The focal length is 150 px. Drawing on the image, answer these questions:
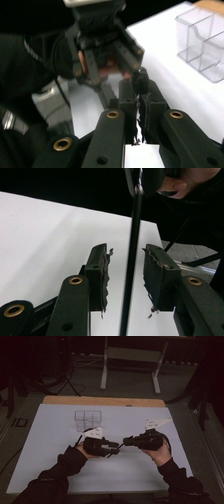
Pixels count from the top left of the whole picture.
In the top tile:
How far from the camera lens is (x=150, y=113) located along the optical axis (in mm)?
79

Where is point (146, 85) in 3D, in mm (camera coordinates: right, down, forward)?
(22, 1, 94)

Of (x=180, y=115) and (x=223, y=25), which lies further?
(x=223, y=25)

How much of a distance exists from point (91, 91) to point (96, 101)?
3.7 cm

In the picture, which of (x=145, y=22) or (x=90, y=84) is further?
(x=145, y=22)

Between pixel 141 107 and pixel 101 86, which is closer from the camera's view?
pixel 141 107

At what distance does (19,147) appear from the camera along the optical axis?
315 millimetres

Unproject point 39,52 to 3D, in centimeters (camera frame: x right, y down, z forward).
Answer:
(-15.1, -6.6, 32.4)

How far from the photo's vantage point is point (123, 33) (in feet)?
0.633

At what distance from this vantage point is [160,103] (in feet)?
0.256

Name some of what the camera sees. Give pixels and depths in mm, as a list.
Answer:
- box (213,45): 248 mm

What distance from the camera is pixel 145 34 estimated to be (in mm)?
488

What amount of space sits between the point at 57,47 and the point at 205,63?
295mm

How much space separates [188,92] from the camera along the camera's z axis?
299 millimetres

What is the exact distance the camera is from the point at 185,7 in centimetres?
52.7

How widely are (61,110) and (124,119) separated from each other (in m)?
1.254

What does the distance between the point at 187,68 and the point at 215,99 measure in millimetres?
99

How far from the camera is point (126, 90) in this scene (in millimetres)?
95
